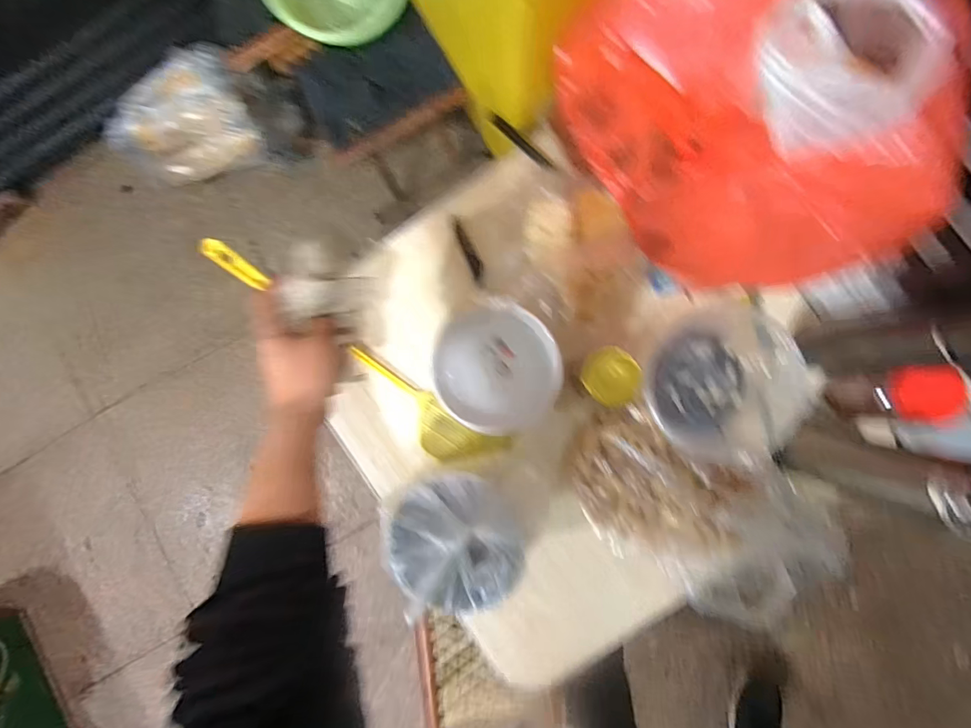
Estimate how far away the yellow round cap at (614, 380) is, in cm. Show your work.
Opposite edges: (579, 377), (642, 377)
Actual size: about 6.6 cm
Size in pixels = 642 - 579 = 63 px
Focal length: about 440 px
Depth = focal length * actual size / size in pixels = 440 * 6.6 / 63 = 46.1 cm
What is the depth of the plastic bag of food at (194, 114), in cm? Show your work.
Opposite edges: (107, 144), (235, 83)
Actual size: about 31.7 cm
Size in pixels = sqrt((235 - 107)^2 + (144 - 83)^2) = 142 px
Depth = focal length * actual size / size in pixels = 440 * 31.7 / 142 = 98.2 cm
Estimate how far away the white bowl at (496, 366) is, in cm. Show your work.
Opposite edges: (496, 297), (496, 436)
Actual size: about 16.4 cm
Size in pixels = 436 - 297 = 139 px
Depth = focal length * actual size / size in pixels = 440 * 16.4 / 139 = 51.9 cm
